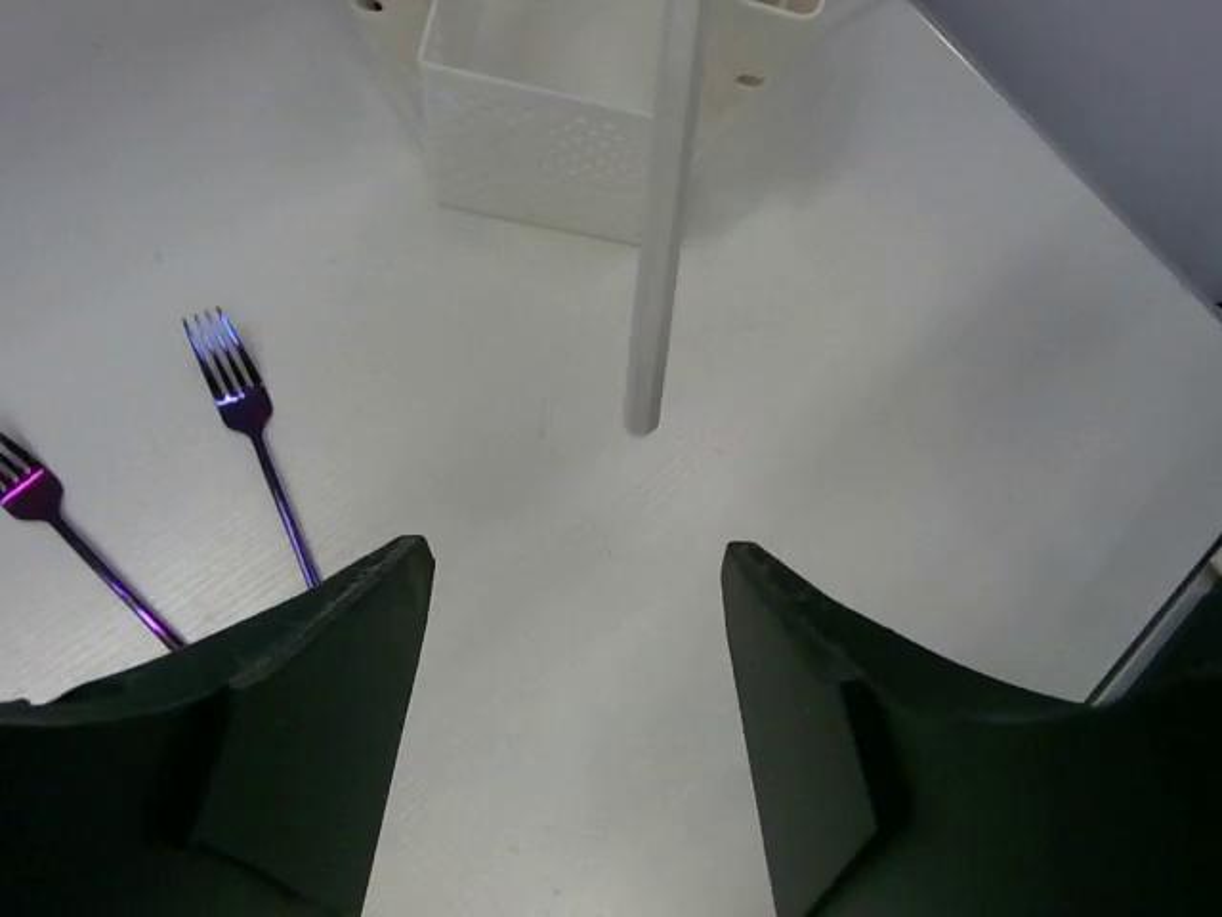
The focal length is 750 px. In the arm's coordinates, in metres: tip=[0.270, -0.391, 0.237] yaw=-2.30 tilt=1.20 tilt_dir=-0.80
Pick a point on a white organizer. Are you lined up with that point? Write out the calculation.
White organizer: at (531, 90)
Going straight down, the gripper lands at: (507, 645)
Offset right in the picture: about -0.008 m (as if seen from straight overhead; perspective puts the point's pixel right of the landing spot)
Offset up in the picture: about 0.219 m
Picture right, in the arm's axes = (cos(yaw), sin(yaw)) = (cos(-2.30), sin(-2.30)) = (-0.666, -0.746)
Picture up, in the arm's axes = (-sin(yaw), cos(yaw)) = (0.746, -0.666)
Move = offset right * picture right + offset up * picture up = -0.008 * (-0.666, -0.746) + 0.219 * (0.746, -0.666) = (0.169, -0.140) m
Target = tip + move = (0.270, -0.391) + (0.169, -0.140) = (0.439, -0.531) m
Distance to move = sqrt(0.169^2 + (-0.140)^2) = 0.219 m
Lined up (within 0.02 m)? 0.219 >= 0.02, so no
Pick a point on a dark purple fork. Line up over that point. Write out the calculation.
Dark purple fork: at (31, 491)
Going straight down, the gripper lands at: (507, 645)
Offset right in the picture: about -0.215 m
Offset up in the picture: about 0.061 m
Picture right, in the arm's axes = (cos(yaw), sin(yaw)) = (cos(-2.30), sin(-2.30)) = (-0.666, -0.746)
Picture up, in the arm's axes = (-sin(yaw), cos(yaw)) = (0.746, -0.666)
Move = offset right * picture right + offset up * picture up = -0.215 * (-0.666, -0.746) + 0.061 * (0.746, -0.666) = (0.189, 0.120) m
Target = tip + move = (0.270, -0.391) + (0.189, 0.120) = (0.459, -0.271) m
Distance to move = sqrt(0.189^2 + 0.120^2) = 0.224 m
Lined up already (within 0.02 m)? 0.224 >= 0.02, so no
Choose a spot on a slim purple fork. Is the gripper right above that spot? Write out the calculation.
Slim purple fork: at (235, 383)
Going straight down, the gripper lands at: (507, 645)
Offset right in the picture: about -0.136 m
Offset up in the picture: about 0.120 m
Picture right, in the arm's axes = (cos(yaw), sin(yaw)) = (cos(-2.30), sin(-2.30)) = (-0.666, -0.746)
Picture up, in the arm's axes = (-sin(yaw), cos(yaw)) = (0.746, -0.666)
Move = offset right * picture right + offset up * picture up = -0.136 * (-0.666, -0.746) + 0.120 * (0.746, -0.666) = (0.180, 0.022) m
Target = tip + move = (0.270, -0.391) + (0.180, 0.022) = (0.450, -0.369) m
Distance to move = sqrt(0.180^2 + 0.022^2) = 0.181 m
Lined up (within 0.02 m)? 0.181 >= 0.02, so no
